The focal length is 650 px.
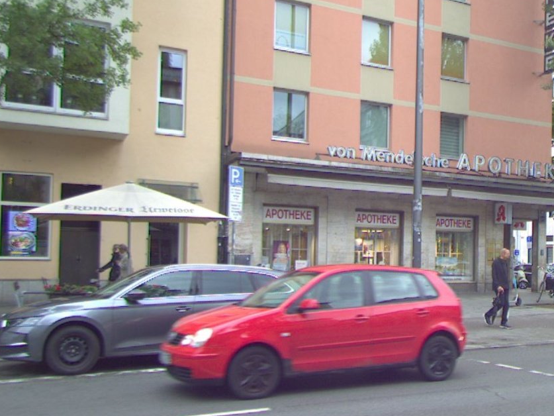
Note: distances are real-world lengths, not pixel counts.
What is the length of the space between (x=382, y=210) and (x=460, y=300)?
15.0 metres

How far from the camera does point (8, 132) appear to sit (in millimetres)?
19335

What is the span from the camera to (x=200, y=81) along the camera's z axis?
21.1 meters

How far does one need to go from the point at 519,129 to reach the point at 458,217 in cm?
433

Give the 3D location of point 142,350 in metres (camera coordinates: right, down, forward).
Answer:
(-2.05, 2.16, 10.75)

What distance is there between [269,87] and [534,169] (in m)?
10.1

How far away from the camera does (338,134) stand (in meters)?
22.4

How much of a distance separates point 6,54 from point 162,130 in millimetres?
7108

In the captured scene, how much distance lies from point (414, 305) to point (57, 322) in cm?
469

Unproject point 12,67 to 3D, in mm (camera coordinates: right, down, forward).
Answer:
(-5092, -2641, 14200)

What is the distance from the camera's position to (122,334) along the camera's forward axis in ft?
31.3

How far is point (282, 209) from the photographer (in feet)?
72.5

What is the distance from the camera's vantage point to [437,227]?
986 inches

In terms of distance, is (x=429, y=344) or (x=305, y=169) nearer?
(x=429, y=344)

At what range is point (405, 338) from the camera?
7.91 meters

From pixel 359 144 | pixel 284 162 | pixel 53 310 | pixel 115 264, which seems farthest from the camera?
pixel 359 144

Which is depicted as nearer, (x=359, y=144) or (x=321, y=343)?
(x=321, y=343)

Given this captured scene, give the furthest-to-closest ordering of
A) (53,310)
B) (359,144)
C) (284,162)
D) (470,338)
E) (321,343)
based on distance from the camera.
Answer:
(359,144) > (284,162) > (53,310) > (470,338) > (321,343)

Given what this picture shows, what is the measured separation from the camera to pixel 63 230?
22.1 metres

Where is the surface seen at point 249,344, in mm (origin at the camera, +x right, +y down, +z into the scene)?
(-294, 1468, 7430)

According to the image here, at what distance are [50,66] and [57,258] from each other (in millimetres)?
8356

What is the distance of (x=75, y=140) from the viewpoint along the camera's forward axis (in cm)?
1985

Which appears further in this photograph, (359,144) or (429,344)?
(359,144)
